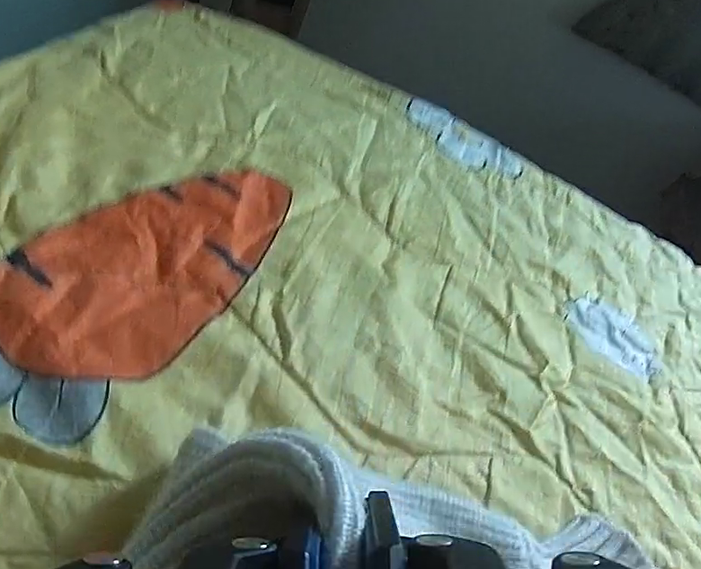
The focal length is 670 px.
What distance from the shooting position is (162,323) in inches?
10.86

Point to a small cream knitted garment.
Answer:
(259, 480)

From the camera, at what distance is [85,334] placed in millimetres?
253

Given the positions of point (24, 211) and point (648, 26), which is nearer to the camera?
point (24, 211)

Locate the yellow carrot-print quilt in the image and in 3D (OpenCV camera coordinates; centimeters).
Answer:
[439, 255], at (5.2, -1.7, 39.3)

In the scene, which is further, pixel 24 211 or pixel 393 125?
pixel 393 125

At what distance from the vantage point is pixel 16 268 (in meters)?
0.263

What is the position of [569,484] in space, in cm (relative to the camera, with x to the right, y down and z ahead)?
(10.4, 9.3, 29.6)

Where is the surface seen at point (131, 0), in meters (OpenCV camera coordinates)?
(-0.390, -0.521, 1.097)

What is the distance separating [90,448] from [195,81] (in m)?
0.299

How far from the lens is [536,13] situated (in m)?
1.157

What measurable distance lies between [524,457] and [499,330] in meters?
0.083

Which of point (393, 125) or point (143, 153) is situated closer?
point (143, 153)

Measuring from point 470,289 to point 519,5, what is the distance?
97.2 cm

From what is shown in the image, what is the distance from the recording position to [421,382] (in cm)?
30.9

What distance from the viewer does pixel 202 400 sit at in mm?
254

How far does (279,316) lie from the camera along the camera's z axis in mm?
306

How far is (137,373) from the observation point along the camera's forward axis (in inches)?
9.85

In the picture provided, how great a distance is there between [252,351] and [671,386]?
27.1cm
